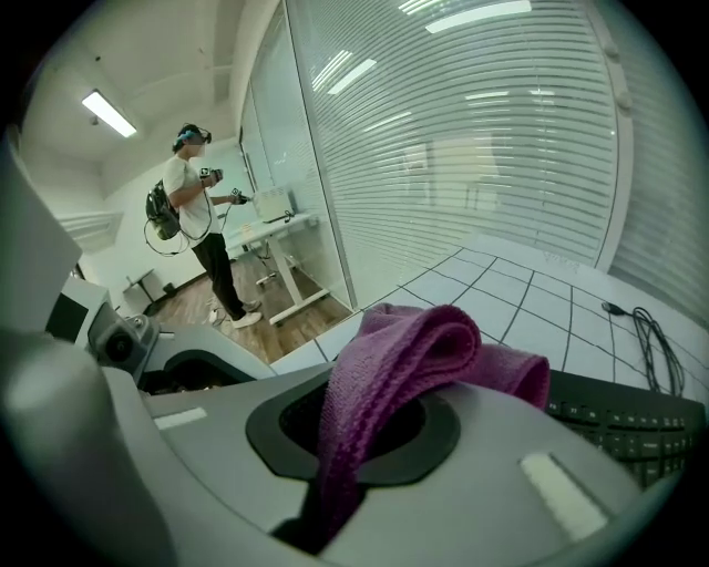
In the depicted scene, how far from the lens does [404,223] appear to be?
0.59 metres

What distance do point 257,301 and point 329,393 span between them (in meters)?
1.95

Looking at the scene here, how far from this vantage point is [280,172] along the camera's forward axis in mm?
1300

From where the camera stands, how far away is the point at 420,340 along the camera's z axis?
0.231 ft

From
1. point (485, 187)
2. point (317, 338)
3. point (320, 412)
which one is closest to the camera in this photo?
point (320, 412)

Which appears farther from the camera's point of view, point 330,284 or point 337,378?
point 330,284

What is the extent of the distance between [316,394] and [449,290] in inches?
8.18

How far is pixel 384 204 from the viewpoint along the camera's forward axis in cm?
62.6

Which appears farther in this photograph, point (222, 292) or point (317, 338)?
point (222, 292)

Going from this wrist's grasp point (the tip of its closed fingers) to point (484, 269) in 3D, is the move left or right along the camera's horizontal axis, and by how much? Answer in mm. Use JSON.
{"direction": "right", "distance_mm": 221}

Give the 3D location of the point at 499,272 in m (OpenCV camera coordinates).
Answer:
(0.232, -0.011, 0.221)

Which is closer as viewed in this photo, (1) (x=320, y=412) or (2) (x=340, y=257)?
(1) (x=320, y=412)

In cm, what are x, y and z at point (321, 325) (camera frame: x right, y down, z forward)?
(-27.1, 36.8, 131.5)

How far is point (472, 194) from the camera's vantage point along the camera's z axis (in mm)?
359

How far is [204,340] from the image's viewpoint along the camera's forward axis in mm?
91

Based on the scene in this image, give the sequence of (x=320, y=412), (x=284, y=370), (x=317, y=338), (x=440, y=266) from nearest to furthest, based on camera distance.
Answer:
(x=320, y=412), (x=284, y=370), (x=317, y=338), (x=440, y=266)

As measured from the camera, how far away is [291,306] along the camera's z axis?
5.180 feet

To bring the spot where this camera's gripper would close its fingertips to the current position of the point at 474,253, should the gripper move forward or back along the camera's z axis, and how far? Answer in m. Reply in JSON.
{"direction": "forward", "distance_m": 0.183}

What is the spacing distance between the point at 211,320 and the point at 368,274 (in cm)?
198.9

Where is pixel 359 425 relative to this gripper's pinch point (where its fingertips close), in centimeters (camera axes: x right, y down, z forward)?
(0.9, 1.0, -4.8)

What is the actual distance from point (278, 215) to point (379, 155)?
1.11m

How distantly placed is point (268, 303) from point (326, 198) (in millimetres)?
1310

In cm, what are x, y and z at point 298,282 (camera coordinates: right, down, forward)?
(-66.4, 3.8, 190.3)

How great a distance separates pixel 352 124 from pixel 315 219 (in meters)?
0.69

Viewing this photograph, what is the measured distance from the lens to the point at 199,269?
2752 millimetres

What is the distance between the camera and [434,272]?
0.25 metres

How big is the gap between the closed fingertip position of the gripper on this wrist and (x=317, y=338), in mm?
84
